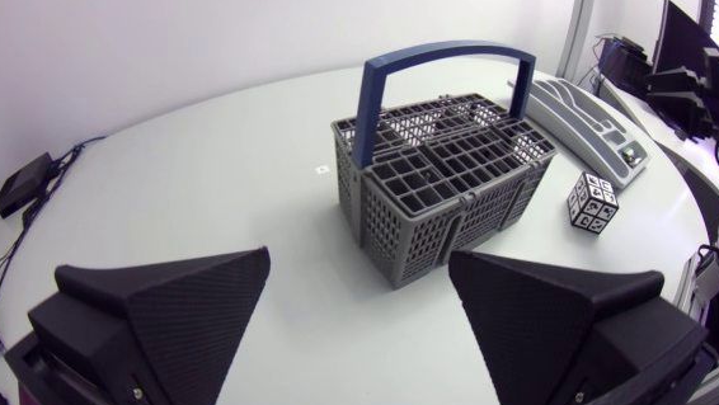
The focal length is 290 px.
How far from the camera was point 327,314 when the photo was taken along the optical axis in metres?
0.27

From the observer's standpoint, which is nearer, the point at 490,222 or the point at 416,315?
the point at 416,315

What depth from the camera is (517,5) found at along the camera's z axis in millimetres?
774

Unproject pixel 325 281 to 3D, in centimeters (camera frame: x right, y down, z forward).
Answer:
(-3.6, 8.4, 29.7)

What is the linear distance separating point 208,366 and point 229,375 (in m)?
0.21

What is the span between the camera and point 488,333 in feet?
0.25

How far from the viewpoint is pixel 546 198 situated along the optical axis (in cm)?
38.0

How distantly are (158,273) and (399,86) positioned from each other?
659 mm

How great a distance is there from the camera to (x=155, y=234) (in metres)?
0.33

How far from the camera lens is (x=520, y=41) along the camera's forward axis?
0.91 meters

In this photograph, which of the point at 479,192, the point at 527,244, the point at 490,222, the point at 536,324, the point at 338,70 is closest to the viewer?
the point at 536,324

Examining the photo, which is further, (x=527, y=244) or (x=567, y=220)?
(x=567, y=220)

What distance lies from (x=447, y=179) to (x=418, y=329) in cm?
14.7

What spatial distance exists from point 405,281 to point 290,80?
1.887ft

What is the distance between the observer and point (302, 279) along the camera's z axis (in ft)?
0.97

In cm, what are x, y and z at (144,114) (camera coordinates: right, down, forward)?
(-53.9, -20.8, 54.7)

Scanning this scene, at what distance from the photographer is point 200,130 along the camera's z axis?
50.2cm

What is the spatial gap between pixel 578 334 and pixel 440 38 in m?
0.93

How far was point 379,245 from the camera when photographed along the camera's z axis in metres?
0.28

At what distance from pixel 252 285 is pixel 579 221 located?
1.411 ft

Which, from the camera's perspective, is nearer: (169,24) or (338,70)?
(169,24)

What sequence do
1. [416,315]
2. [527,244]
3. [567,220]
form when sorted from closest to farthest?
1. [416,315]
2. [527,244]
3. [567,220]

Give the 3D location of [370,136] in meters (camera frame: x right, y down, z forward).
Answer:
(0.008, -0.051, 0.217)
